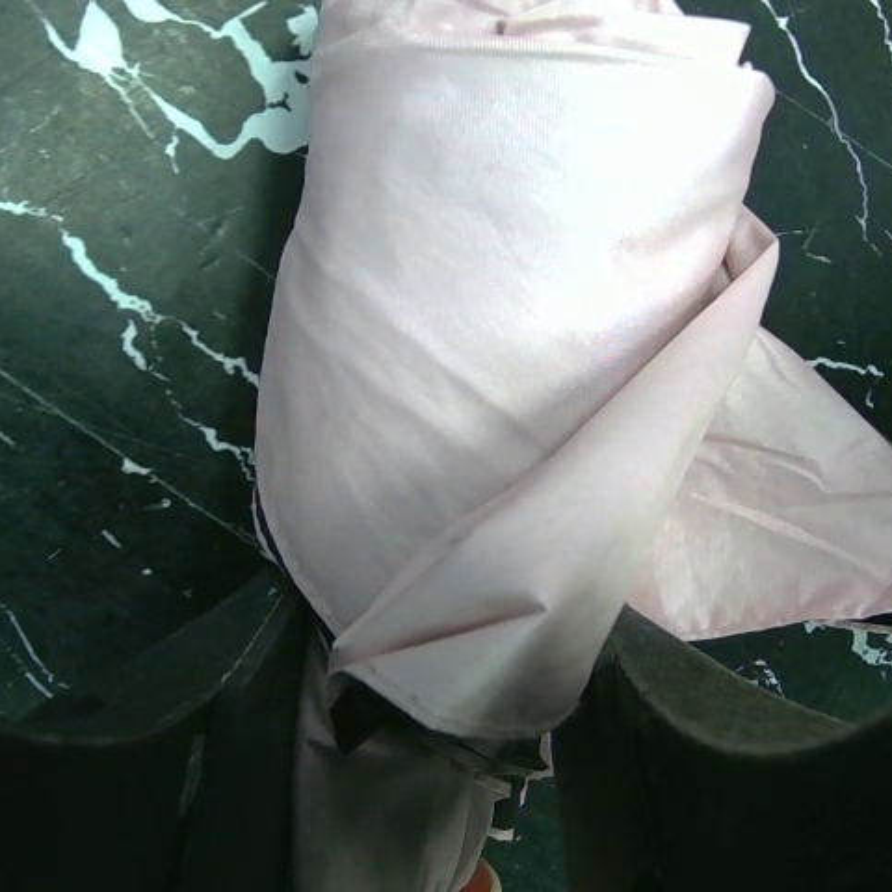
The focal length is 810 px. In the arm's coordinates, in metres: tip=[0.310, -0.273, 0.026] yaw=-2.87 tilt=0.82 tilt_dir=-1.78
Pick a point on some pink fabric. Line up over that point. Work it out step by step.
Pink fabric: pixel (554, 450)
Where the gripper would land: (406, 533)
Error right in the image ≈ -0.007 m, after correcting for the viewing angle (in raw pixels, the point is right of the landing spot)
Error up in the image ≈ 0.027 m
Image right, in the arm's axes = (cos(yaw), sin(yaw)) = (cos(-2.87), sin(-2.87)) = (-0.963, -0.268)
Image up, in the arm's axes = (-sin(yaw), cos(yaw)) = (0.268, -0.963)
Move = error right * image right + error up * image up = -0.007 * (-0.963, -0.268) + 0.027 * (0.268, -0.963) = (0.014, -0.024) m
New position = tip + move = (0.310, -0.273) + (0.014, -0.024) = (0.324, -0.297) m
Length of the move = sqrt(0.014^2 + (-0.024)^2) = 0.028 m
Already lined up (within 0.02 m)? 0.028 >= 0.02, so no
